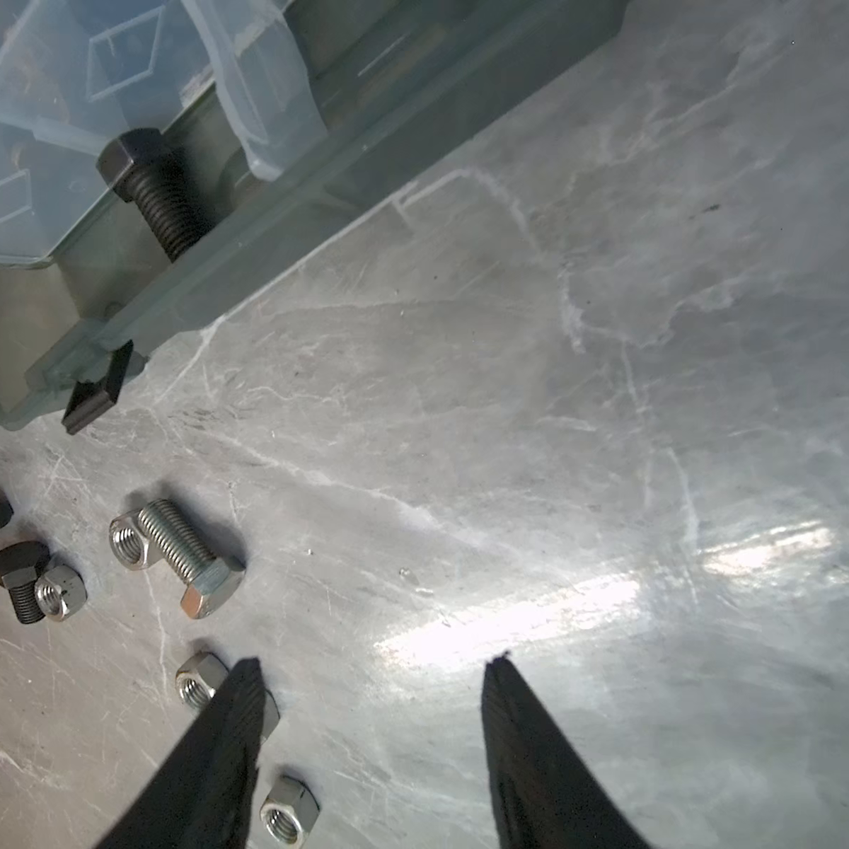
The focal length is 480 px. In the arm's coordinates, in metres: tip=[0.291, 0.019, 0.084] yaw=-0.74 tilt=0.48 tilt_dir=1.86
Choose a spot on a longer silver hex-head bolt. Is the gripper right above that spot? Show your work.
Longer silver hex-head bolt: at (185, 551)
Going straight down, the gripper lands at: (467, 528)
Offset right in the picture ≈ -0.116 m
Offset up in the picture ≈ -0.027 m
Picture right, in the arm's axes = (cos(yaw), sin(yaw)) = (cos(-0.74), sin(-0.74)) = (0.738, -0.674)
Picture up, in the arm's axes = (-sin(yaw), cos(yaw)) = (0.674, 0.738)
Move = offset right × picture right + offset up × picture up = -0.116 × (0.738, -0.674) + (-0.027) × (0.674, 0.738) = (-0.104, 0.058) m
Target = tip + move = (0.291, 0.019) + (-0.104, 0.058) = (0.187, 0.077) m
Length of the move = √((-0.104)² + 0.058²) = 0.119 m
Lined up (within 0.02 m)? 0.119 ≥ 0.02, so no
